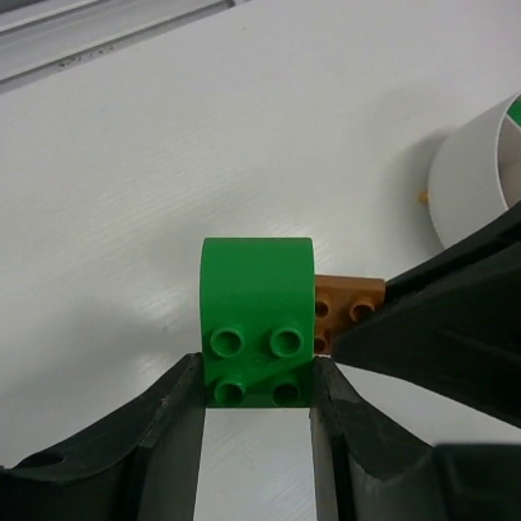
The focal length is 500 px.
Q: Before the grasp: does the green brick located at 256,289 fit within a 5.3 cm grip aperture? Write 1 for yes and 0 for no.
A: 1
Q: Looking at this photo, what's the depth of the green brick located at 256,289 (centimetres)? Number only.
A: 13.2
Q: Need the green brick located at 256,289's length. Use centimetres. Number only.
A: 4.7
